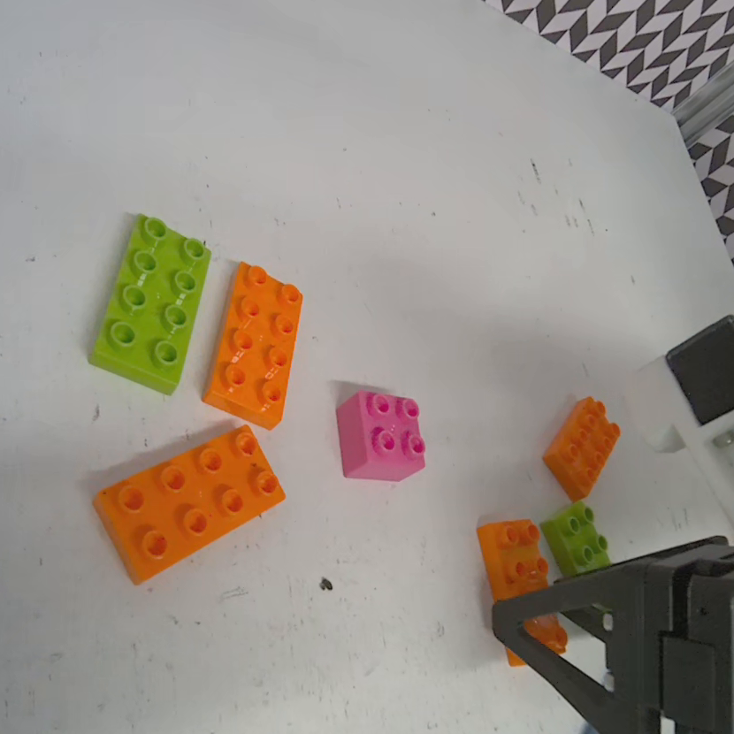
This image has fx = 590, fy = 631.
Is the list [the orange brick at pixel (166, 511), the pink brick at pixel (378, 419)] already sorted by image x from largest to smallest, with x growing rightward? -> No.
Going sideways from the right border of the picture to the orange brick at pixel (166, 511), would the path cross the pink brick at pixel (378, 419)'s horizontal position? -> Yes.
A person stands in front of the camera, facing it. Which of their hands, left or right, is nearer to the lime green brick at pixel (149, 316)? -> Right.
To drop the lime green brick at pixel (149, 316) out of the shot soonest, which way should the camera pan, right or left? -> Right.
